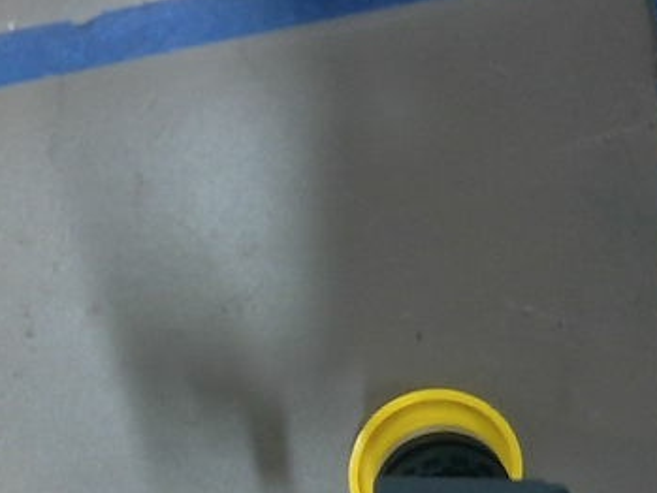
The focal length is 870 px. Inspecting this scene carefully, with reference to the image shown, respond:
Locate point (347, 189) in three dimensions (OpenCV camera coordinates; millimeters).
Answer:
(4, -12, 187)

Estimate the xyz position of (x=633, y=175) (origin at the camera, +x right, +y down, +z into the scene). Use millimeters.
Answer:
(66, -15, 186)

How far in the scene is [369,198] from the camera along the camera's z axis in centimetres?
18.8

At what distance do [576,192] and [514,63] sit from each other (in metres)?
0.03

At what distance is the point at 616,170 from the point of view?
0.611ft

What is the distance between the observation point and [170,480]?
0.643 ft

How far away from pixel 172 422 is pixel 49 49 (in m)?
0.08

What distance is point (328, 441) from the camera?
7.66 inches

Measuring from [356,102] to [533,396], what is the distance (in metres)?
0.08

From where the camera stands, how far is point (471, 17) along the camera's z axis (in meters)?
0.18

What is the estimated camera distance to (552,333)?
0.19m

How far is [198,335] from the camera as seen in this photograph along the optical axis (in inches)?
7.55

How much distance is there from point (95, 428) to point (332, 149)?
81mm

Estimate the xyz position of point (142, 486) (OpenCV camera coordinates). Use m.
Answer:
(-0.042, 0.054, 0.196)

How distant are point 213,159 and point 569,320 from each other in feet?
0.28

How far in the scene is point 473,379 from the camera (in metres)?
0.19

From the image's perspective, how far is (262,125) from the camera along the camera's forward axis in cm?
18.6

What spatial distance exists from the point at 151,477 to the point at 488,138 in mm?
106
